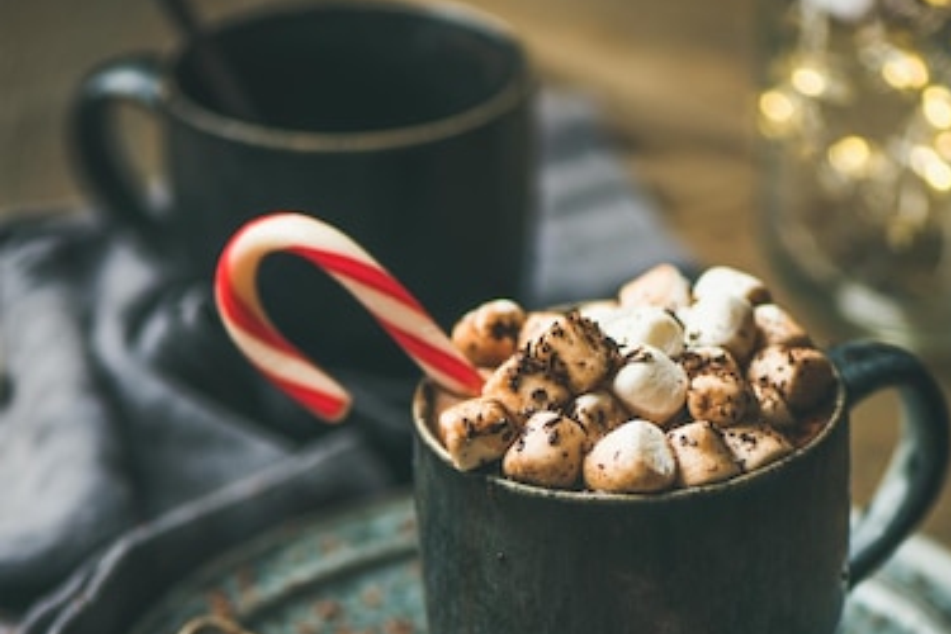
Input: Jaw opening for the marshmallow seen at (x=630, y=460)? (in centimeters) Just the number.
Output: 1.4
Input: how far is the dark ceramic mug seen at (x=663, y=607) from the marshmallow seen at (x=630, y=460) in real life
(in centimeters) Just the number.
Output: 3.3
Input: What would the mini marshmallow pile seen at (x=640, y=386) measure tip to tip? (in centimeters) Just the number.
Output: 8.1
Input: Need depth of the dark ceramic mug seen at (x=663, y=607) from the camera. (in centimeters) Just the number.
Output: 58.4
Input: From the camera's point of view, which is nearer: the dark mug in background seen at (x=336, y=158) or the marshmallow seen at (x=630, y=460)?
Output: marshmallow
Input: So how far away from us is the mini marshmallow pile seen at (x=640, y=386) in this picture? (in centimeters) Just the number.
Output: 58.3
